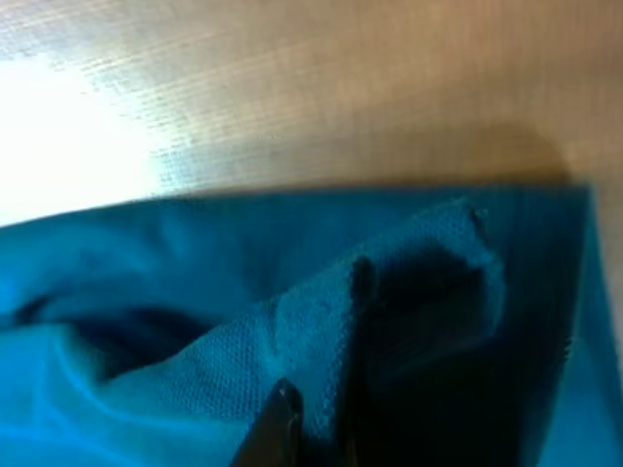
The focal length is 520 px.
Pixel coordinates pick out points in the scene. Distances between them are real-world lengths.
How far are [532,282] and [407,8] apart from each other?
9.4 cm

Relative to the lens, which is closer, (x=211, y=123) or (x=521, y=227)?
(x=521, y=227)

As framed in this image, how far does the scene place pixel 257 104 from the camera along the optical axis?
7.04 inches

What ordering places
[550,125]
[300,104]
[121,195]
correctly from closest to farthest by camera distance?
[550,125], [300,104], [121,195]

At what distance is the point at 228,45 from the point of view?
0.584 ft

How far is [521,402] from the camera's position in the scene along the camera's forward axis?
165mm

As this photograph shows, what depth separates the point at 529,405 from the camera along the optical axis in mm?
165

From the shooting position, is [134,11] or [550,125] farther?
[134,11]

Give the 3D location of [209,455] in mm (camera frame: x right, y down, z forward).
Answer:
(-35, 77, 185)

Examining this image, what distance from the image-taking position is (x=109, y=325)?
0.211 m

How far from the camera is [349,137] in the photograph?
0.171m

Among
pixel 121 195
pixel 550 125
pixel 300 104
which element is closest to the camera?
pixel 550 125

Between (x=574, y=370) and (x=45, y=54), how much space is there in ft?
0.729

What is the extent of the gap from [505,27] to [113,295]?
0.563 ft

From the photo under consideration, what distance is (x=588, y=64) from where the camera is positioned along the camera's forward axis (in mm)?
145

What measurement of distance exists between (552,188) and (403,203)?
1.79 inches

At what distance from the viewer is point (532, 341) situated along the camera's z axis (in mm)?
162

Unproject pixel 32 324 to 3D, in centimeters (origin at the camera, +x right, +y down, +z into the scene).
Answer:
(-11.6, 3.8, 22.0)

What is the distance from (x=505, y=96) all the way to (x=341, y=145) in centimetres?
5.4

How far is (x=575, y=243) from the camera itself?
15.4 centimetres

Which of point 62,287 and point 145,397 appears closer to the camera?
point 145,397

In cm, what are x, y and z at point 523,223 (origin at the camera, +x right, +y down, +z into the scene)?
(6.6, -0.3, 15.7)
